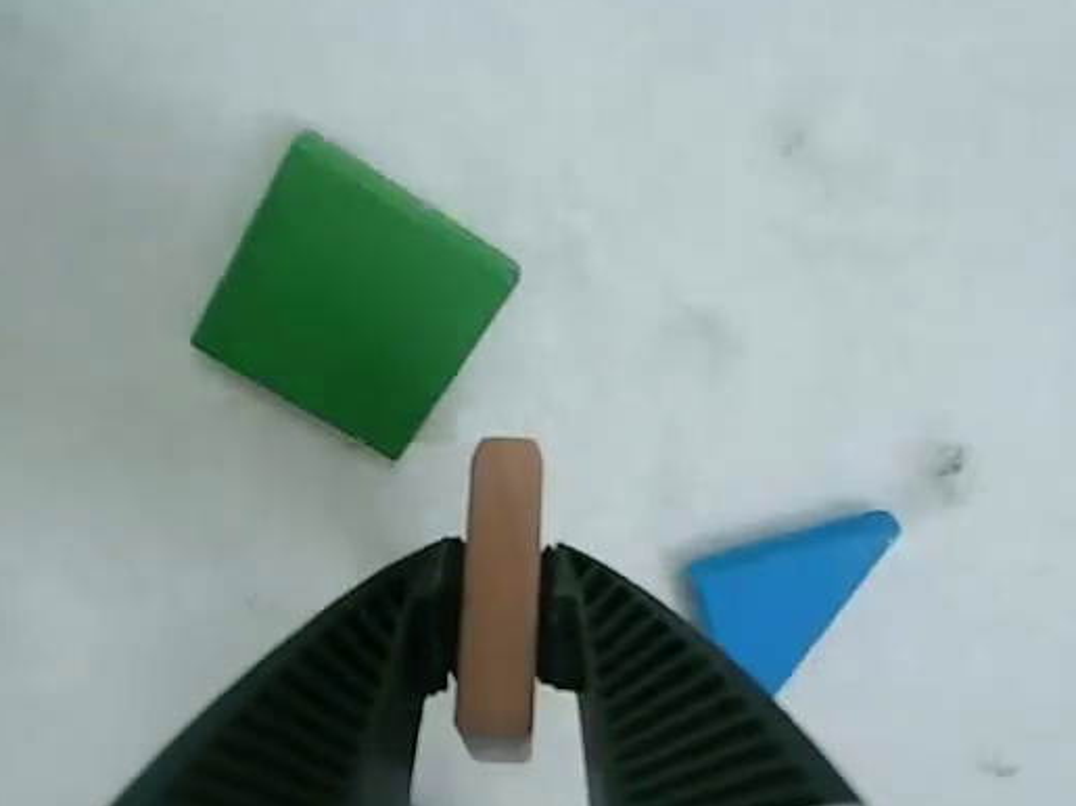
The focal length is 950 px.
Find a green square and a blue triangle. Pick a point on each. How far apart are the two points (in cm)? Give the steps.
Green square: pixel (354, 301), depth ≈ 13.4 cm
Blue triangle: pixel (767, 594), depth ≈ 15.7 cm
Gap across the image ≈ 7.9 cm
Depth gap = 15.7 − 13.4 = 2.3 cm
Distance = √(gap across the image² + depth gap²) = √(7.9² + 2.3²) = 8.2 cm
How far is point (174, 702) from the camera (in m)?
0.179
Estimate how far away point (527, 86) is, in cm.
13.0
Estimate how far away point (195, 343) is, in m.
0.139
